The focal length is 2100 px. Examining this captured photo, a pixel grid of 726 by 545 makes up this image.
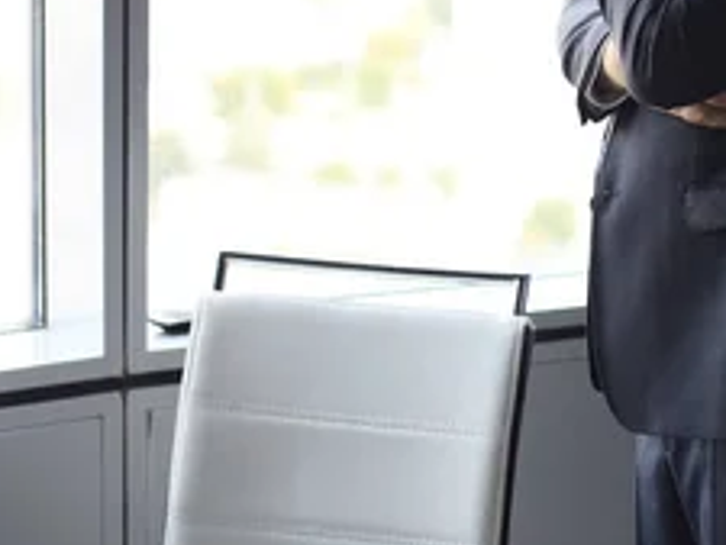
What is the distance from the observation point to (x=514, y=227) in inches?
130

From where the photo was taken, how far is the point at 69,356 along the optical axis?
9.34 ft

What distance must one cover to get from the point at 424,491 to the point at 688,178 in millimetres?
469

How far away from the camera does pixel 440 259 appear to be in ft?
10.7

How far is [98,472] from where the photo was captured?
2.88 meters

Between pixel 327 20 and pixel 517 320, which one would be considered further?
pixel 327 20

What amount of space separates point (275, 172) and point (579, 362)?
0.54 m

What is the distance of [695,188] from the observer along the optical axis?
240cm

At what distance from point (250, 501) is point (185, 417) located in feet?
0.40

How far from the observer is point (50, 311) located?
9.66ft

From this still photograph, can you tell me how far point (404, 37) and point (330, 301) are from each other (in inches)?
32.5

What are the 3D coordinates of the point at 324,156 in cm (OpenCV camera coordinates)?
(-6, -17, 314)

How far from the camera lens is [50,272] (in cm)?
293

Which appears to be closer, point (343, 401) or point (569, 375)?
point (343, 401)

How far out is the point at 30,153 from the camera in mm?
2911

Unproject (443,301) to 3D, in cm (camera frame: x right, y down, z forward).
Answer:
(12, 4, 315)

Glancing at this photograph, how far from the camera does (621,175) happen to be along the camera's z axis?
2.49 meters

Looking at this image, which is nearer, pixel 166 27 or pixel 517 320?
pixel 517 320

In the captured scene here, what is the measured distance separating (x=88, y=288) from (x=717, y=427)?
0.96m

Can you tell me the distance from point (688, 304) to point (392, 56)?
35.1 inches

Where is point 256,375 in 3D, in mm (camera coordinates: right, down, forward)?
(-122, 119, 2440)
